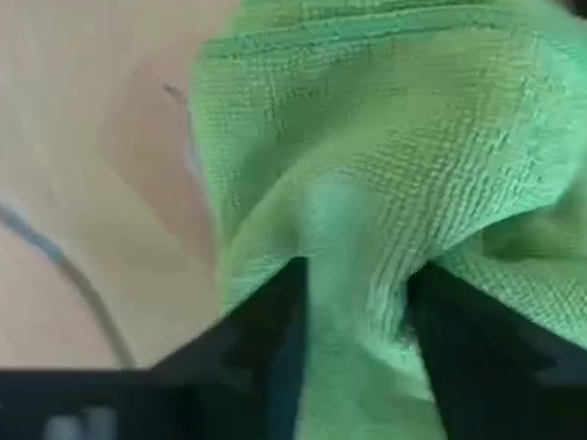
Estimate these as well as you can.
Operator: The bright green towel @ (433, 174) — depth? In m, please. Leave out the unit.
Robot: 0.094
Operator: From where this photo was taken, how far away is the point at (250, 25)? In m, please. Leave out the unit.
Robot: 0.115
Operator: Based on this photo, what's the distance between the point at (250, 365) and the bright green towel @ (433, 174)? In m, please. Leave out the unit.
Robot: 0.055
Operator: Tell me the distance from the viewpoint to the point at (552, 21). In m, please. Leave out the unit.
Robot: 0.103
